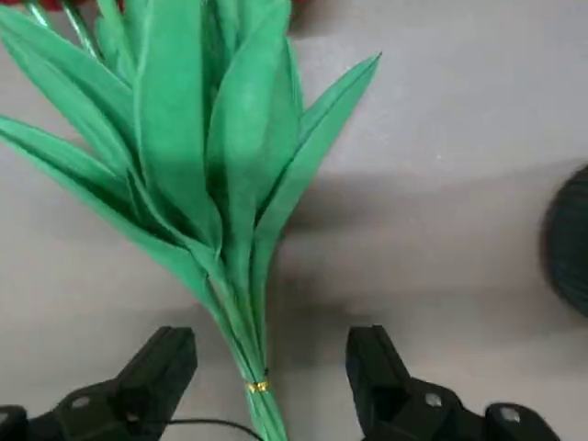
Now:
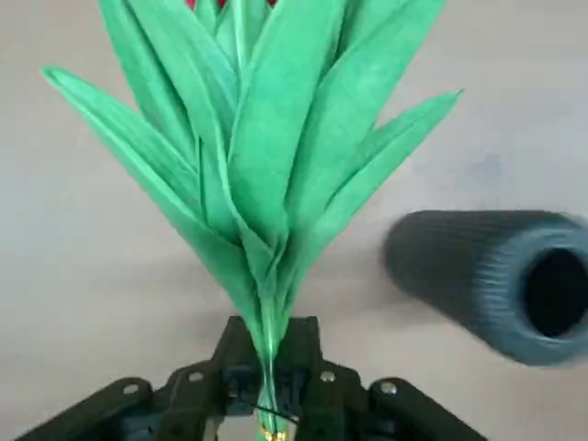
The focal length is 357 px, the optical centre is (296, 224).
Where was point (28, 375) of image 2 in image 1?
out of view
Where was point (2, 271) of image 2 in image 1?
out of view
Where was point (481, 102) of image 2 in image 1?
out of view
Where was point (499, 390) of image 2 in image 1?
out of view
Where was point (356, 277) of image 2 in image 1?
[475, 283]
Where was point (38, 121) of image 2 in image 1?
out of view
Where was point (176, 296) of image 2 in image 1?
[123, 310]
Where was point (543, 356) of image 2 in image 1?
out of view
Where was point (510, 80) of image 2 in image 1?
out of view
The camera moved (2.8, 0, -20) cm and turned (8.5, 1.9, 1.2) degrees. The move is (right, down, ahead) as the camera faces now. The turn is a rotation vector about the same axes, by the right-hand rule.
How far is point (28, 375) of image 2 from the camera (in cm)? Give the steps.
Same point in image 1: out of view, so can't triangulate
Estimated depth ≈ 38.5 cm
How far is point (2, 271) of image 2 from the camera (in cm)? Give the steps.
Same point in image 1: out of view, so can't triangulate
Estimated depth ≈ 38.0 cm
